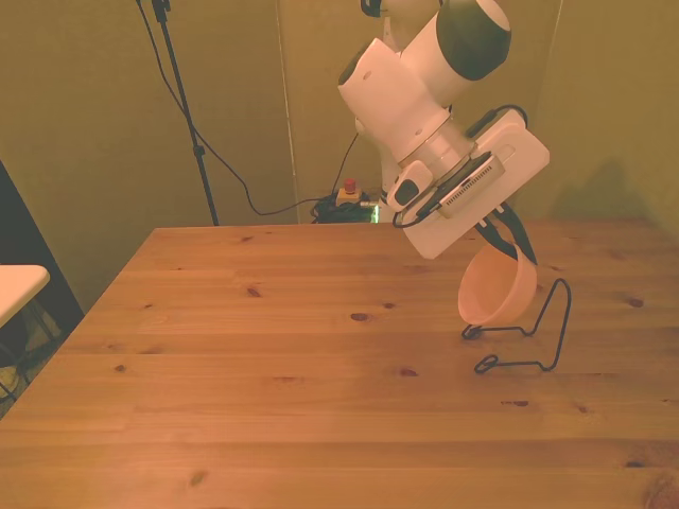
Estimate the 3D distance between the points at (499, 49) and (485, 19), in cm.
3.7
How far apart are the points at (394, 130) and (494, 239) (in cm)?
19.3
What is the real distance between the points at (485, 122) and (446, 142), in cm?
6.6
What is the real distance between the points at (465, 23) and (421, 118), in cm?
11.0
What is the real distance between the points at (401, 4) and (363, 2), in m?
0.207
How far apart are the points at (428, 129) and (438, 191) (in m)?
0.080
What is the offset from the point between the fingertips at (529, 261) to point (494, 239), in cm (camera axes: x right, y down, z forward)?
-5.2, -2.9, -1.5
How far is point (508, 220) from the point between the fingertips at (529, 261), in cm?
6.9
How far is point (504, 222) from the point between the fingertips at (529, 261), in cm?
7.0
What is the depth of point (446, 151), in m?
0.489
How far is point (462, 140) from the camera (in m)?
0.495
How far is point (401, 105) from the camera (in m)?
0.479
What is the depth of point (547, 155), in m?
0.503
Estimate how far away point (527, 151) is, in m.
0.503
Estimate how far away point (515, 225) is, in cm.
53.6
